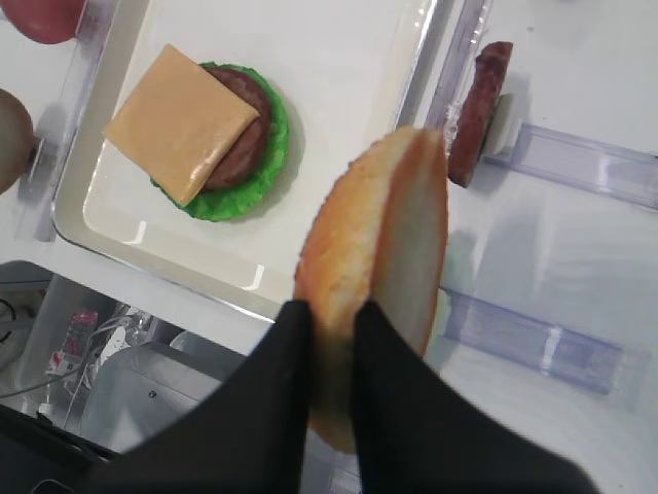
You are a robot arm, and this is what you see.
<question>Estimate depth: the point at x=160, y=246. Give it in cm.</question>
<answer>~41.7 centimetres</answer>
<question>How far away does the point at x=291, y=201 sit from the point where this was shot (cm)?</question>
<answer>~39.2 centimetres</answer>
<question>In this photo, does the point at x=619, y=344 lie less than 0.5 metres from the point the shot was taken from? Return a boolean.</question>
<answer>true</answer>
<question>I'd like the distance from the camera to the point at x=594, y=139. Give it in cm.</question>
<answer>~34.2 centimetres</answer>
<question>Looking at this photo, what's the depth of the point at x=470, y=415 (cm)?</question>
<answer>~7.2 centimetres</answer>
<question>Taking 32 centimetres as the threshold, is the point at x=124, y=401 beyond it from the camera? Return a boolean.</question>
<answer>true</answer>
